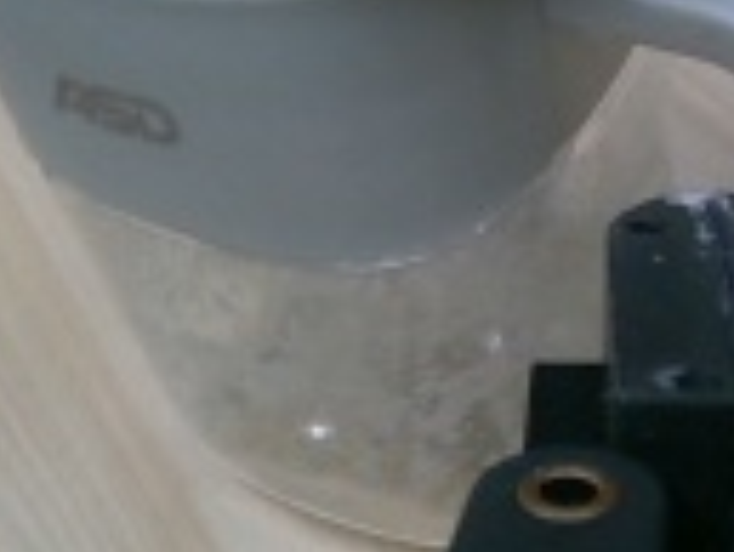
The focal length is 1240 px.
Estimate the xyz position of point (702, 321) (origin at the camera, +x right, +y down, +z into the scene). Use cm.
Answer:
(2.4, 0.3, 8.5)

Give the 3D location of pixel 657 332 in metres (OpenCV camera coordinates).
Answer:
(0.020, 0.004, 0.084)

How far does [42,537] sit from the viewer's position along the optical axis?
206mm

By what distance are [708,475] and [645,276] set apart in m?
0.02

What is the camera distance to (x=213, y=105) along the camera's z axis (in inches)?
4.92

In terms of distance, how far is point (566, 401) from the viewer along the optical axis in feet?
0.29

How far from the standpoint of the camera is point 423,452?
0.17m

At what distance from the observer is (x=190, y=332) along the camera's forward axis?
0.544 feet

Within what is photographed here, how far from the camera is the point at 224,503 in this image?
0.20 m

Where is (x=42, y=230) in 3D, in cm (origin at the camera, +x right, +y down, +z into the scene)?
(-6.1, -0.9, 25.5)

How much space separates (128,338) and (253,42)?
122 millimetres

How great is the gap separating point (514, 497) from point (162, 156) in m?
0.07

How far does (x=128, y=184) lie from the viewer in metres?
0.14

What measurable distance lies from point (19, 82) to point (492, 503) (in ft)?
0.29

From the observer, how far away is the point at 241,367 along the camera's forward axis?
16.6 centimetres

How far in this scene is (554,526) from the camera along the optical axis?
6.8 cm
